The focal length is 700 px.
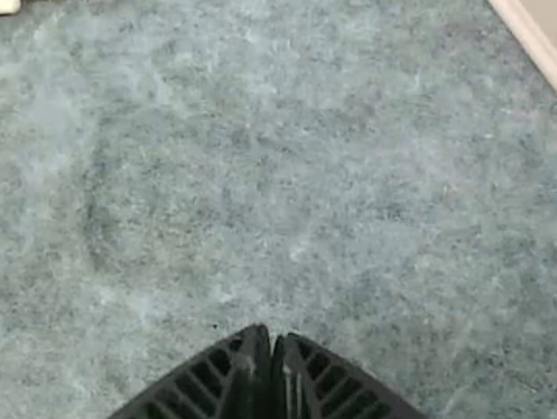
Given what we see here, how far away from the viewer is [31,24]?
0.680 ft

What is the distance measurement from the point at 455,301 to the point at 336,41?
0.083 metres

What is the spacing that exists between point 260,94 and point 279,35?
0.069 ft

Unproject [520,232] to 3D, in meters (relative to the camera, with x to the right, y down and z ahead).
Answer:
(0.063, 0.006, 0.179)

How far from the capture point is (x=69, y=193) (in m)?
0.185

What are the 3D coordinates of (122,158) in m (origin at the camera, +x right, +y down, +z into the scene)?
(-0.041, -0.014, 0.189)

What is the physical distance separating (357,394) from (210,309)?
0.071m

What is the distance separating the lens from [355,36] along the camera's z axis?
0.673 feet

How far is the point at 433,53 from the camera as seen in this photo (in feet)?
0.663

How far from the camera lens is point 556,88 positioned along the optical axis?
0.639 ft

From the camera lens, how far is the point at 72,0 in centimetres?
21.1

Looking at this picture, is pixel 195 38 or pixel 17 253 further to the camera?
pixel 195 38

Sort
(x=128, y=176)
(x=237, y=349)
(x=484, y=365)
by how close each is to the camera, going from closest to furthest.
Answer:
(x=237, y=349), (x=484, y=365), (x=128, y=176)

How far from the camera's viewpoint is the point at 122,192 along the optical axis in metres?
0.185

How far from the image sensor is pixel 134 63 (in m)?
0.202

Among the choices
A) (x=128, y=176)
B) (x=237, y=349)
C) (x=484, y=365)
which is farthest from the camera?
(x=128, y=176)

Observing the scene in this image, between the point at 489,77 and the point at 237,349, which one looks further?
the point at 489,77

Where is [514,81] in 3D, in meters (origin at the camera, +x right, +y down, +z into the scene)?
(0.068, -0.037, 0.198)

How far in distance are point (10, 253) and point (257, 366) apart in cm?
8.7

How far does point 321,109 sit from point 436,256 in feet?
0.171

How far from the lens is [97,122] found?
0.194 m

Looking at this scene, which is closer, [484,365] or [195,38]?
[484,365]
